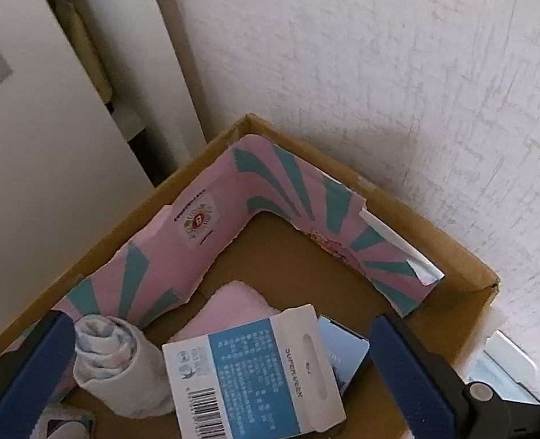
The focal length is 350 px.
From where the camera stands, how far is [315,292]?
0.239 meters

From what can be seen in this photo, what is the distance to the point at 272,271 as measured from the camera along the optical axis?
0.813 feet

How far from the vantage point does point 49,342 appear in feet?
0.246

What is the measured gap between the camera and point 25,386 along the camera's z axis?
6.1cm

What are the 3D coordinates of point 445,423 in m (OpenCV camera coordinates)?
(0.040, 0.044, 0.062)

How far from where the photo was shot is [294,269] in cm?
24.7

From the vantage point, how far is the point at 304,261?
24.9 centimetres

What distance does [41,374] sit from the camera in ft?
0.224

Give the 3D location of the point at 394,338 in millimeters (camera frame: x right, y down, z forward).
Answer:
(36, 33, 92)

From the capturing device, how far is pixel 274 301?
0.238 metres

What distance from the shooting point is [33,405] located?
0.061m
